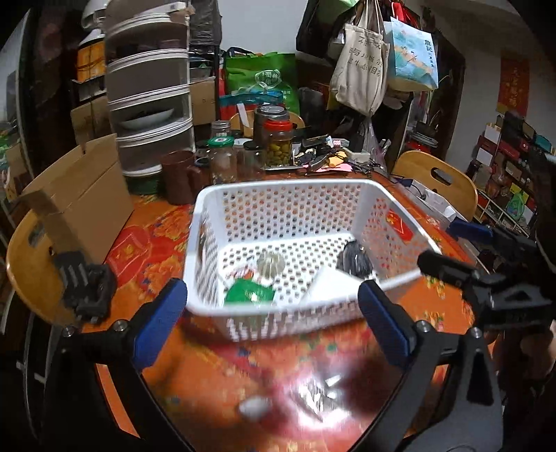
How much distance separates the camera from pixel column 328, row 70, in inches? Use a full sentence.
From the lens, pixel column 328, row 70 is about 45.1in away.
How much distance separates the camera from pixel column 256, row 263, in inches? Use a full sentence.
From the lens, pixel column 256, row 263 is about 13.6in away.
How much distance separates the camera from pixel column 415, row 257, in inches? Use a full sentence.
From the lens, pixel column 415, row 257 is about 10.0in away.
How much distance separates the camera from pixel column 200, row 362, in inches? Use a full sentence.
From the lens, pixel column 200, row 362 is about 8.7in away.
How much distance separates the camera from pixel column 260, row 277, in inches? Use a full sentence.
From the lens, pixel column 260, row 277 is about 12.6in away.
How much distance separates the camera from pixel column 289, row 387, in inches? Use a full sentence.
From the lens, pixel column 289, row 387 is about 7.9in away.
